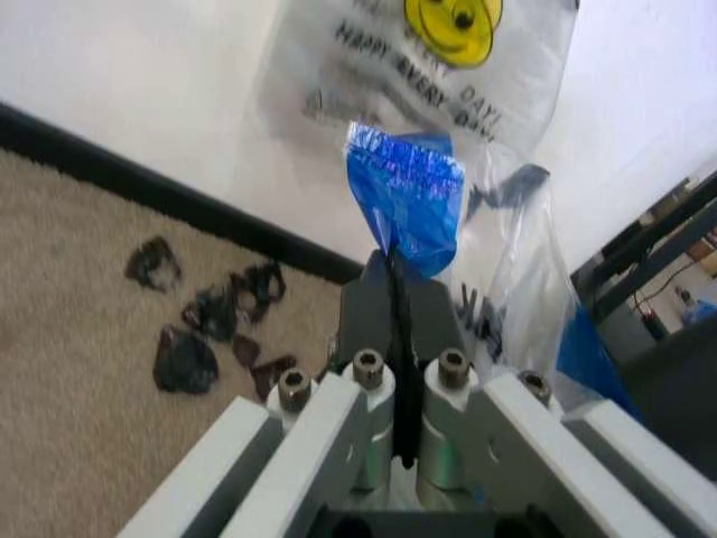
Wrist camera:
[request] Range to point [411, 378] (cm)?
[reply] 9.3 cm
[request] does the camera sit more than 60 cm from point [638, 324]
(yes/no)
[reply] yes
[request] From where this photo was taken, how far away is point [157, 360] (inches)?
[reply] 16.5 in
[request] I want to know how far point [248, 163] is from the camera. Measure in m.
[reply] 0.482 m
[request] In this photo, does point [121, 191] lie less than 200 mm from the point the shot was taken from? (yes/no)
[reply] no
